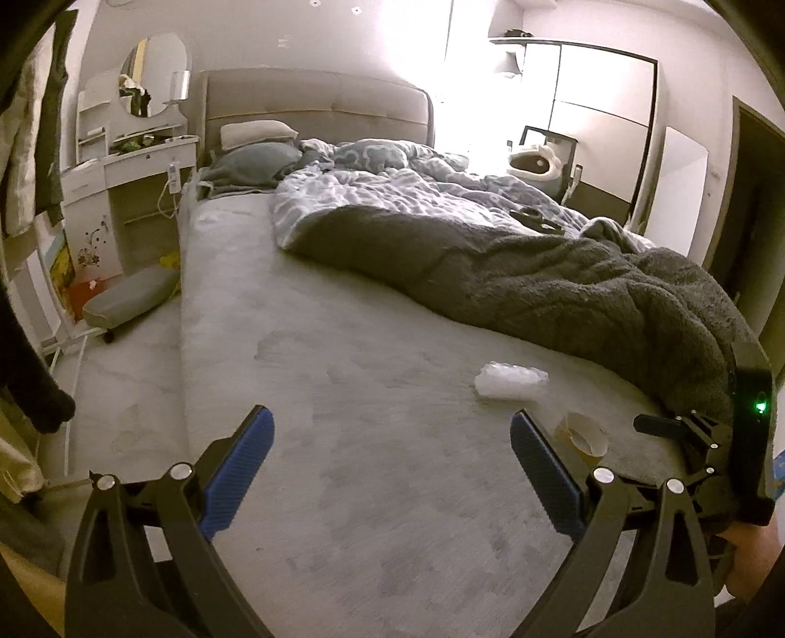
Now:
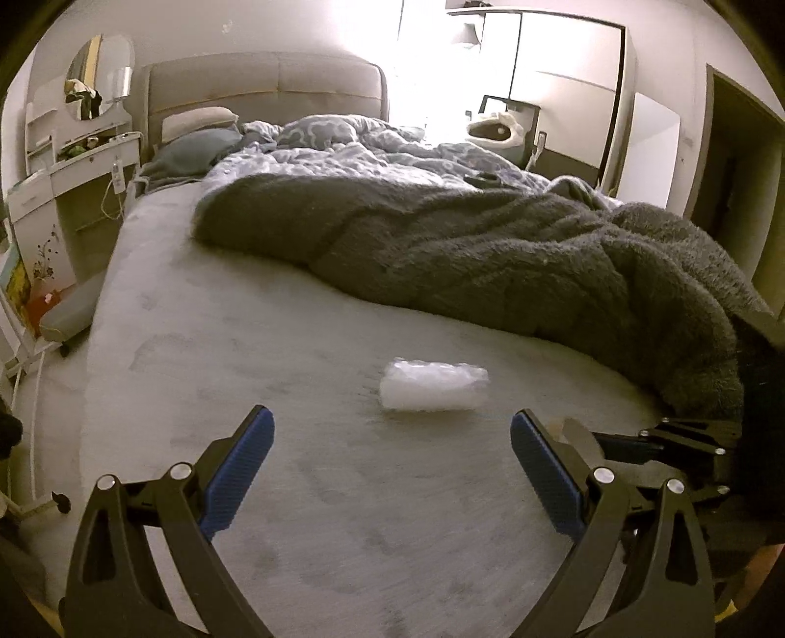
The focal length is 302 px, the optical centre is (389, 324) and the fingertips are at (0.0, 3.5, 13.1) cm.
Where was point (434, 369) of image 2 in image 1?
[516, 370]
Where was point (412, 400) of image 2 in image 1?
[503, 390]
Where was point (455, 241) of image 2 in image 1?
[519, 278]
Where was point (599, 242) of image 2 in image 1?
[625, 285]
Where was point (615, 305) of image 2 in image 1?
[634, 334]
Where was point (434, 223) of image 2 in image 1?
[501, 262]
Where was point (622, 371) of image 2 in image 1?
[636, 384]
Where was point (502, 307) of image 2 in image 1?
[553, 332]
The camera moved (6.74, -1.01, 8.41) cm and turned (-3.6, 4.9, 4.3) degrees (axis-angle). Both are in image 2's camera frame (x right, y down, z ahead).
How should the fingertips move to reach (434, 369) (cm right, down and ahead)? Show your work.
Match in image 1: (516, 370)
Lens distortion: too large to triangulate
Depth: about 18.0 cm
Right of the camera = (x - centre x) * depth / focal length = (434 - 389) * 18.0 / 302 = 2.7 cm
Down from the camera = (y - centre y) * depth / focal length = (369 - 324) * 18.0 / 302 = 2.7 cm
Offset = (right, down, depth) - fingertips = (2.7, 2.7, 18.0) - (0.0, 3.5, 13.1) = (2.7, -0.8, 4.9) cm
Would closing now pinch that exact spot? no
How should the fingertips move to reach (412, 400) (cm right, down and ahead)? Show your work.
Match in image 1: (503, 390)
Lens distortion: too large to triangulate
Depth: about 17.6 cm
Right of the camera: about 1.4 cm
Down from the camera: about 4.6 cm
Offset = (right, down, depth) - fingertips = (1.4, 4.6, 17.6) - (0.0, 3.5, 13.1) = (1.4, 1.1, 4.5) cm
Would closing now pinch that exact spot? no
